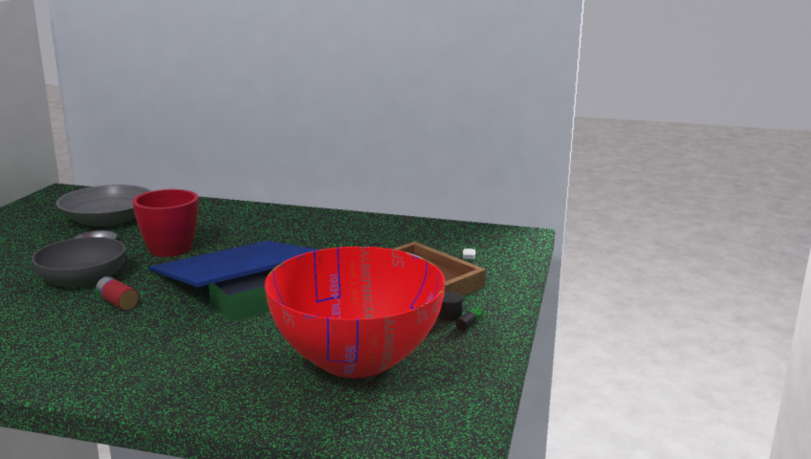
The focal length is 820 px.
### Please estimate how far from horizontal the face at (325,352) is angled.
64°

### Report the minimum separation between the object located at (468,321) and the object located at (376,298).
5.9 cm

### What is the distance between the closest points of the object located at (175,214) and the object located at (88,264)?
3.5 cm

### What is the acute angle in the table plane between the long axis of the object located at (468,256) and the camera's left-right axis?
85°

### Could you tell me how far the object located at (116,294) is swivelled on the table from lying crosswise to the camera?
42°

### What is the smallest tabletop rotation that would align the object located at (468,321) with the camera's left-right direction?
55°

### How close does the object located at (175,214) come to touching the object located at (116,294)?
11.0 cm

